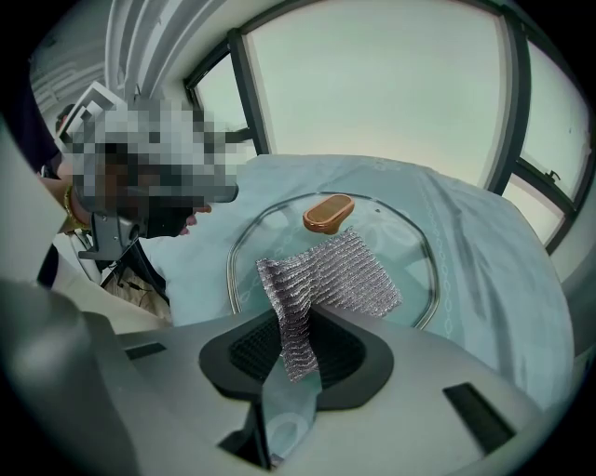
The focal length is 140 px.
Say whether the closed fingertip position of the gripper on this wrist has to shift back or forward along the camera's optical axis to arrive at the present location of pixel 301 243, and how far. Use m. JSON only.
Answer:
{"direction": "forward", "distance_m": 0.113}

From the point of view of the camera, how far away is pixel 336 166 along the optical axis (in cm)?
45.4

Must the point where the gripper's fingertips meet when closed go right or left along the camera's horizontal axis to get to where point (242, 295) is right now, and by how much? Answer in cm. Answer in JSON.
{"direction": "left", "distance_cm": 6.4}

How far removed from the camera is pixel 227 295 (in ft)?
0.558

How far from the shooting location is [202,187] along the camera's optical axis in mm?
101

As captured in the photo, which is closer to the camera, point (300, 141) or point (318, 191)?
point (318, 191)

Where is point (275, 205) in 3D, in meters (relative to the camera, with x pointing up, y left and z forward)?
(0.070, 0.050, 0.313)

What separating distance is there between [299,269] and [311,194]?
25.4cm

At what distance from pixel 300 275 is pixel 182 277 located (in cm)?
22.5

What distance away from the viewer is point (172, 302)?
0.164 metres

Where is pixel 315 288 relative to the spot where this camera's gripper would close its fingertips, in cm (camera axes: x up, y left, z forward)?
(1.1, -2.2, 0.1)

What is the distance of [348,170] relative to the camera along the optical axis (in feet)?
1.372

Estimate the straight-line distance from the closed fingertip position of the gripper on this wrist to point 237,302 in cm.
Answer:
9.4

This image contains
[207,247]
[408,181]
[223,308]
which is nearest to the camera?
[223,308]

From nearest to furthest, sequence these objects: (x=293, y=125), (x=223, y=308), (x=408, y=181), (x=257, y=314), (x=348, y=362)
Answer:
(x=348, y=362), (x=257, y=314), (x=223, y=308), (x=408, y=181), (x=293, y=125)

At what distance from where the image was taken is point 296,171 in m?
0.466

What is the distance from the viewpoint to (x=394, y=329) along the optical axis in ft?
0.189

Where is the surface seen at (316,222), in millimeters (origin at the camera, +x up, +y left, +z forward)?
(14, -20, 142)

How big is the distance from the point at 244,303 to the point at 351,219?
0.216 metres

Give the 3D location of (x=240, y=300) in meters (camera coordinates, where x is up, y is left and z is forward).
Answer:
(-0.082, 0.071, 0.163)

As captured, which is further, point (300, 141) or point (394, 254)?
point (300, 141)

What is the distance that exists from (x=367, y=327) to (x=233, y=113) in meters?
1.665

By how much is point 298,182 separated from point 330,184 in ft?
0.307

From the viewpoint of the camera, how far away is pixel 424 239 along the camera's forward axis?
7.18 inches

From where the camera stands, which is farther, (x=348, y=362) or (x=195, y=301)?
(x=195, y=301)

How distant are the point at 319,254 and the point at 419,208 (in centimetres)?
27.6

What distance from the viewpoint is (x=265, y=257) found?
0.686 feet
